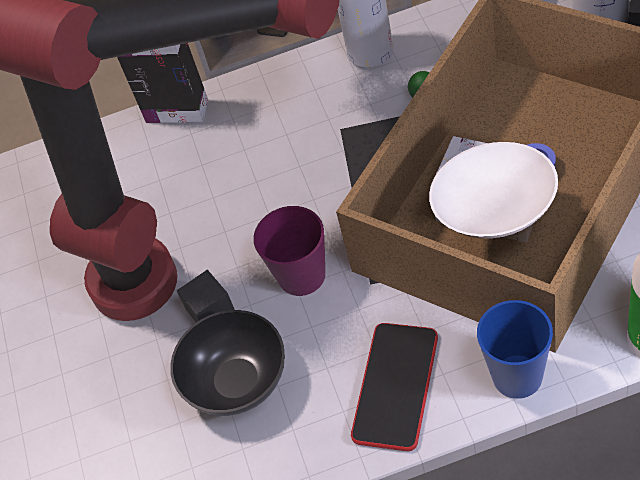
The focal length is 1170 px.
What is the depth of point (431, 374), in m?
1.296
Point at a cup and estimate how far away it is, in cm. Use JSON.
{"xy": [515, 342], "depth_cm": 127.0}
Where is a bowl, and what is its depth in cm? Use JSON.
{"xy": [228, 362], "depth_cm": 134.5}
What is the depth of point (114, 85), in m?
2.862
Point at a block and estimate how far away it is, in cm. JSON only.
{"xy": [204, 296], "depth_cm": 135.4}
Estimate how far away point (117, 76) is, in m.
2.878
